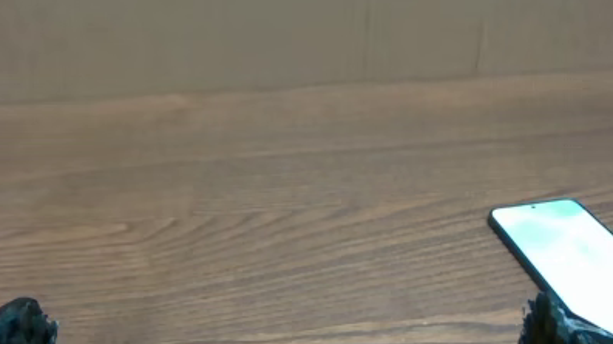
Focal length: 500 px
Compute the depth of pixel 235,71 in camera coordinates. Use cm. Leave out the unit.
60.2
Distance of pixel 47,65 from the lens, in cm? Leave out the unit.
56.9
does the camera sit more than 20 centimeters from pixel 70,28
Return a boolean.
True
